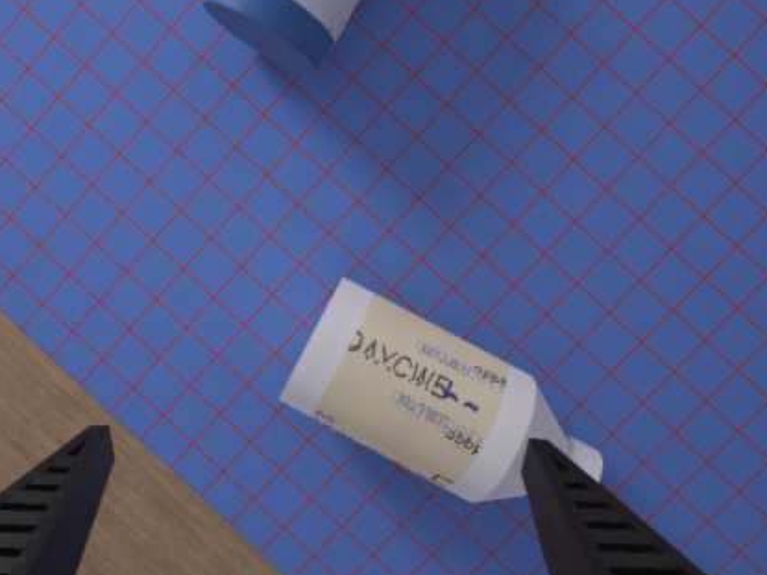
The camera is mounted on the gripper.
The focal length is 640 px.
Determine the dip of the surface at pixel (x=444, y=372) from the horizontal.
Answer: 35 deg.
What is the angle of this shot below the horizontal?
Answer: 86 deg.
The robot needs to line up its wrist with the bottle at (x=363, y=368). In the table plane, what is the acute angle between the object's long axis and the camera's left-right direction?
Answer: 28 deg.
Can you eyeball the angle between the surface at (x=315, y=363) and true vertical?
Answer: 84 deg.
